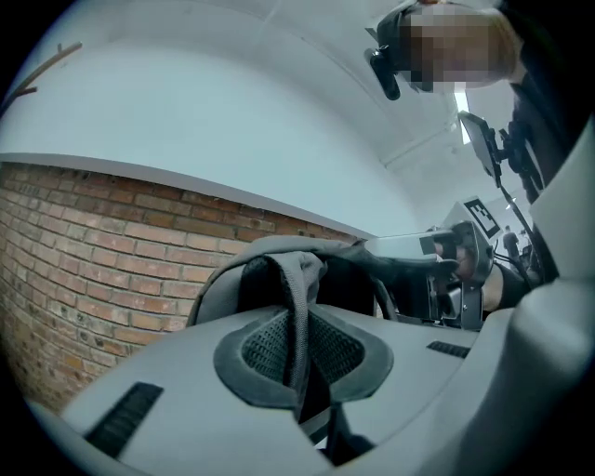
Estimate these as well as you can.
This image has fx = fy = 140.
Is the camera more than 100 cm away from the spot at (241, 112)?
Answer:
No.
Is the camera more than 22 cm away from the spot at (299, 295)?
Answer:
No.
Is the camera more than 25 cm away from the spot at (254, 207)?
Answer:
Yes.
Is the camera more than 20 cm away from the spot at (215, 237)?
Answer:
Yes.
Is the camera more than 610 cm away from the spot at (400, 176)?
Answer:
No.
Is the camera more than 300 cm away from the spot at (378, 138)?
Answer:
No.
